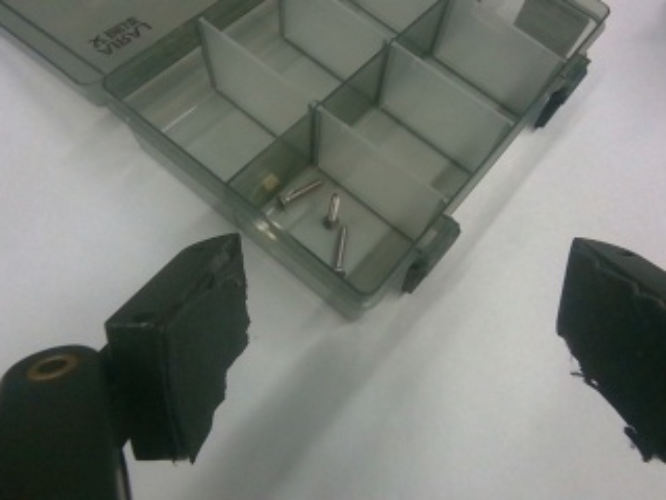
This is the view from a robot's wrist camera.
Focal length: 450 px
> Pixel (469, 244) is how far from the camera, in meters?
0.20
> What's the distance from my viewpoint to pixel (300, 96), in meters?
0.18
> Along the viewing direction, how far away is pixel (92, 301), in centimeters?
18
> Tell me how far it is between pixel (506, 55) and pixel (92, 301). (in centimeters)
21
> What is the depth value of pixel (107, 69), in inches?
8
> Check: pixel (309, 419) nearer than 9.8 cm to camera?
no
